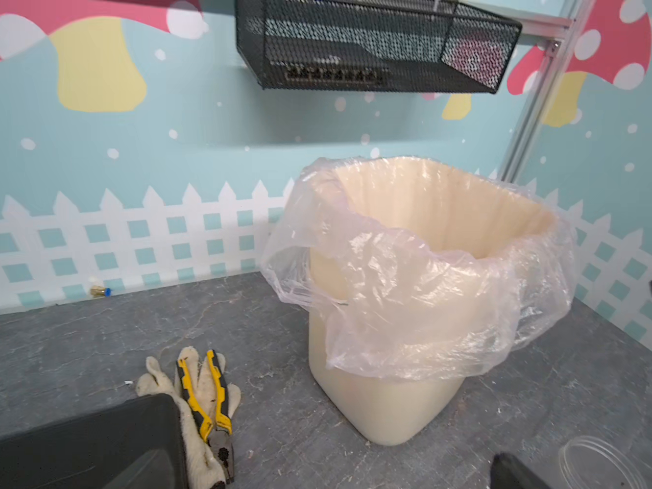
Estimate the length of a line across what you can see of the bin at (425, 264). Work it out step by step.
Actual size ≈ 24.6 cm
Edge pixels: (329, 160), (493, 366)
Size in the image = √((493 − 329)² + (366 − 160)²) = 263 px
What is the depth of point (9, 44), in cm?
38.5
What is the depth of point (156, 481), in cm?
8.8
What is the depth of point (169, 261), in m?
0.613
